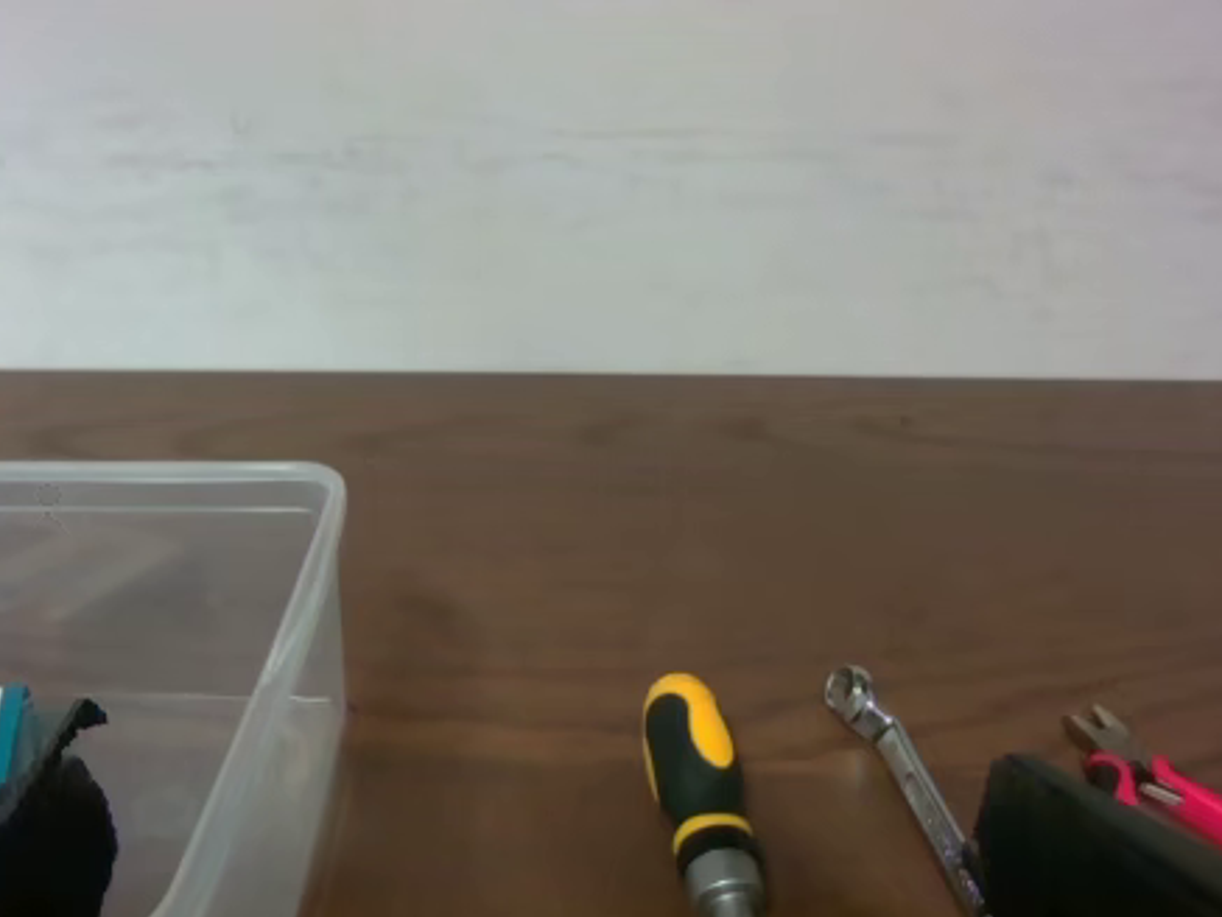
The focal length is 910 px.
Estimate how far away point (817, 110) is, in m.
0.525
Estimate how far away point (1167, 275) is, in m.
0.562
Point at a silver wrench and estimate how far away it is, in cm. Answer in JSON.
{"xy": [851, 697], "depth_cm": 33.9}
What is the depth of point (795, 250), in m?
0.567
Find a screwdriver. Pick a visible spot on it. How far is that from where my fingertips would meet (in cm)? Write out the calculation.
Where the fingertips would meet: at (532, 832), depth ≈ 9.5 cm
Screwdriver: at (689, 745), depth ≈ 28.8 cm
Forward = object depth − fingertip depth = 28.8 − 9.5 = 19.3 cm
Right of the fingertips ≈ 4.9 cm
Down from the fingertips ≈ 4.3 cm
Total distance = √(forward² + right² + down²) = √(19.3² + 4.9² + 4.3²) = 20.4 cm
